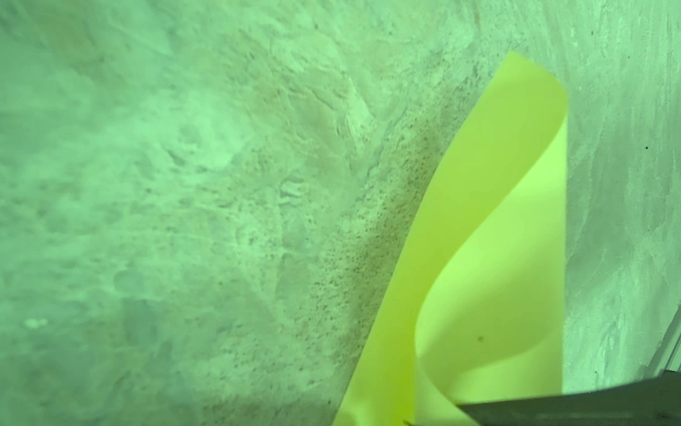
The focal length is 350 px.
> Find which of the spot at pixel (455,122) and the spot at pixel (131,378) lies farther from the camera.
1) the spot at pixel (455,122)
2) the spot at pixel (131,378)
1) the spot at pixel (455,122)
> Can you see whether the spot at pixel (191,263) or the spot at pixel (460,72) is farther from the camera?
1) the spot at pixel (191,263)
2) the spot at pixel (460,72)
2) the spot at pixel (460,72)
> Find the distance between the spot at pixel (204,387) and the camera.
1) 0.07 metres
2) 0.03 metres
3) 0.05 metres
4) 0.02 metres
1) 0.07 metres
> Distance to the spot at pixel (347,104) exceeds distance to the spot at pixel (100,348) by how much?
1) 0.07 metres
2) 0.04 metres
2) 0.04 metres
